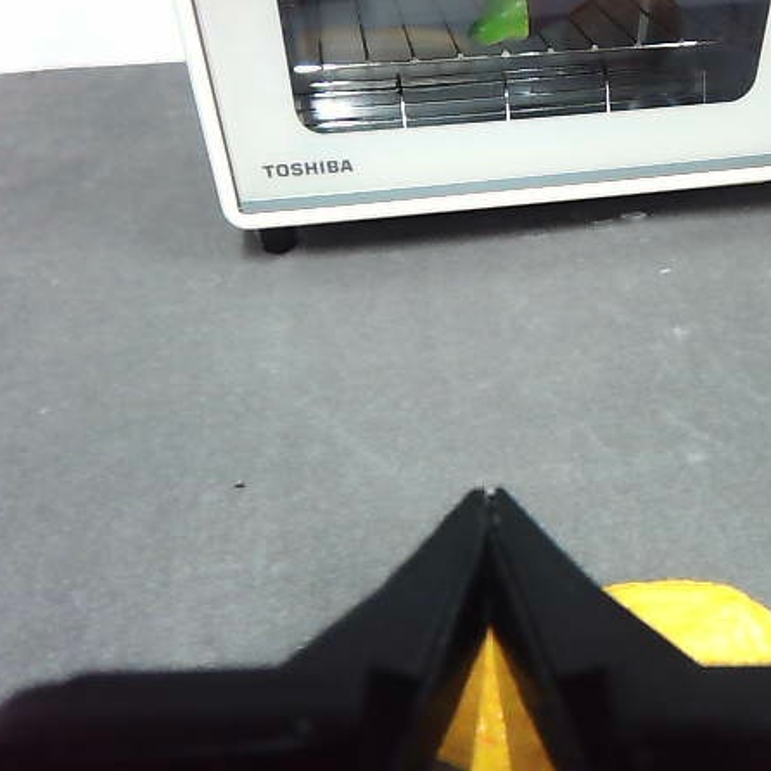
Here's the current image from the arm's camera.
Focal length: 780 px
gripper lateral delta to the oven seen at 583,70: 45mm right
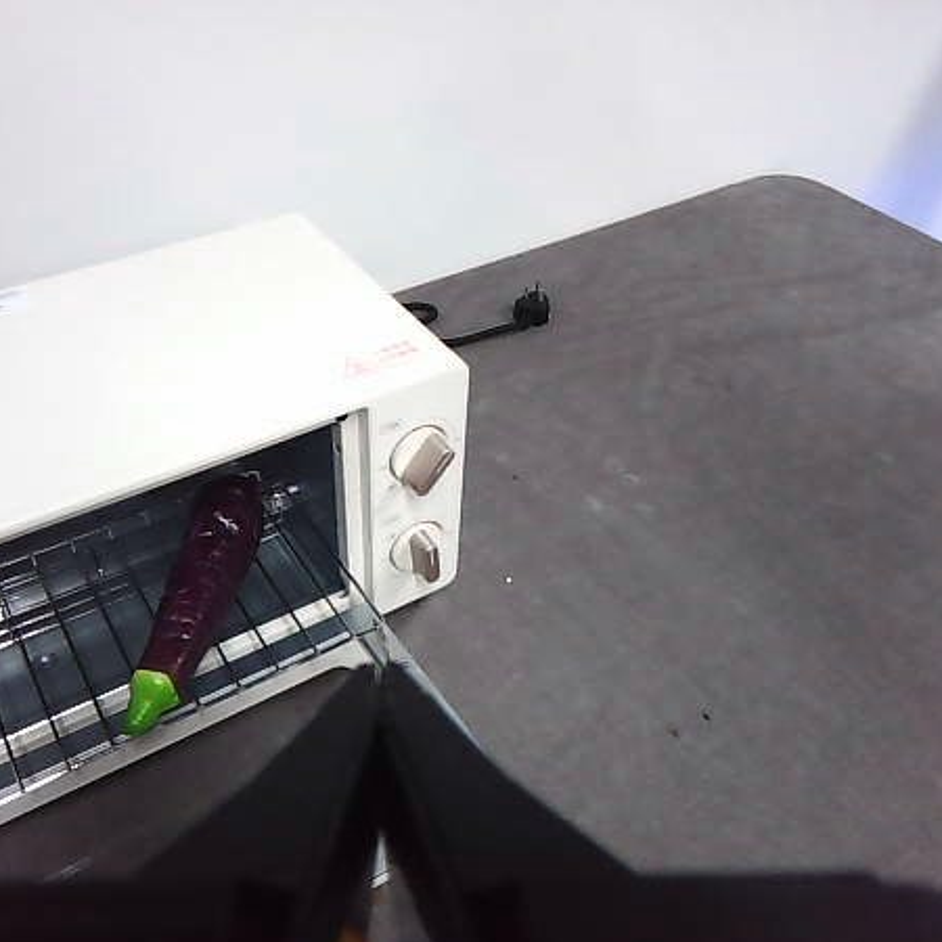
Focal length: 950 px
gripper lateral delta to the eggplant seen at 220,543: 89mm left
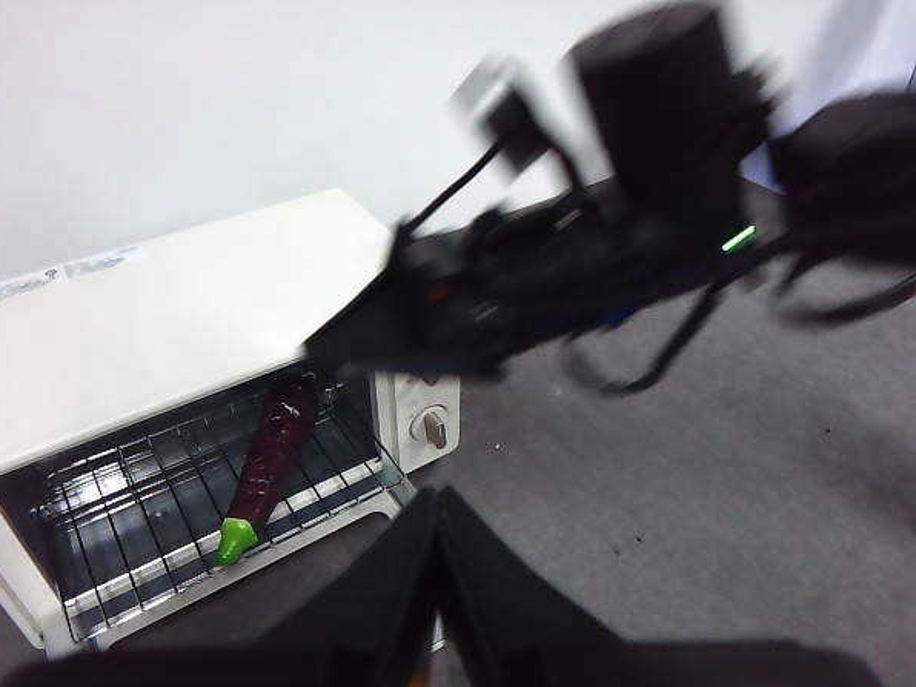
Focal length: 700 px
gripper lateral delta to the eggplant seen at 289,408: 116mm left
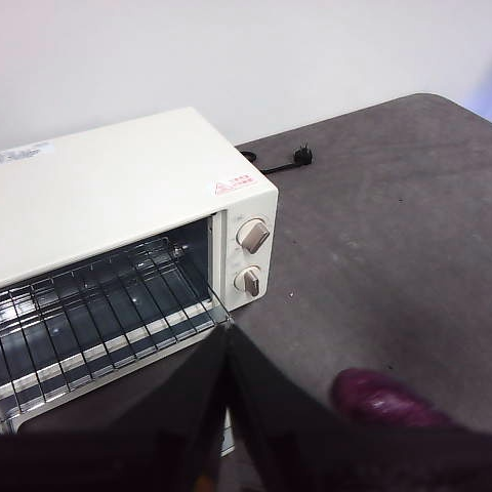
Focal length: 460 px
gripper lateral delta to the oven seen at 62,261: 144mm left
